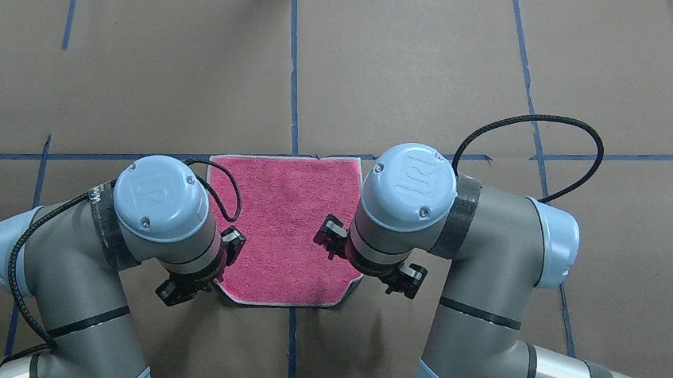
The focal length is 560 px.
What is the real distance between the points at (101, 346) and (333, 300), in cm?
39.2
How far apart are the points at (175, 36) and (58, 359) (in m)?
0.666
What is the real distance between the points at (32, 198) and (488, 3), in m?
0.854
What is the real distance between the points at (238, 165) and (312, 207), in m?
0.139
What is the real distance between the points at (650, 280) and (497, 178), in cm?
26.7
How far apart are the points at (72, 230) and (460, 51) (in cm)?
74.6
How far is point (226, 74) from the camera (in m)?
0.951
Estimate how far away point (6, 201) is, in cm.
86.2
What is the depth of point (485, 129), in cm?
91.2
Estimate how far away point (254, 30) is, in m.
0.985
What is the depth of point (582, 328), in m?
0.799
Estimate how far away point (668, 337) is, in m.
0.799
